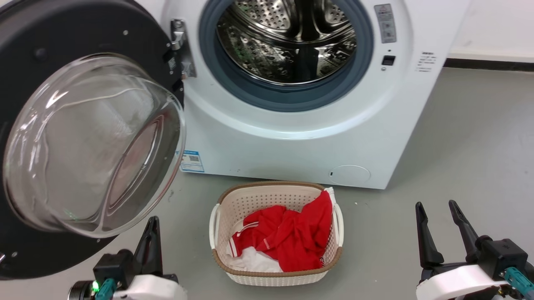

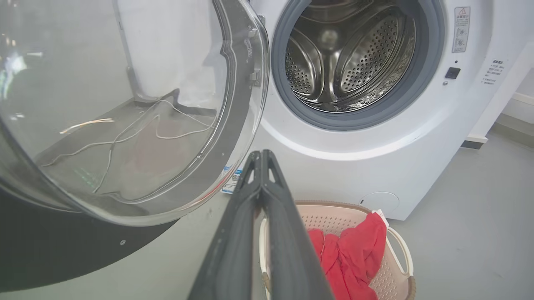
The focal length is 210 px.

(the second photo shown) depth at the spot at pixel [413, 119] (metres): 0.47
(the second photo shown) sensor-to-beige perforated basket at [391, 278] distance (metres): 0.42
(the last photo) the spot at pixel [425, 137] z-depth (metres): 0.47
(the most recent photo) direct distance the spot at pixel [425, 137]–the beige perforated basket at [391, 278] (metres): 0.32
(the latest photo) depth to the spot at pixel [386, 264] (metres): 0.44
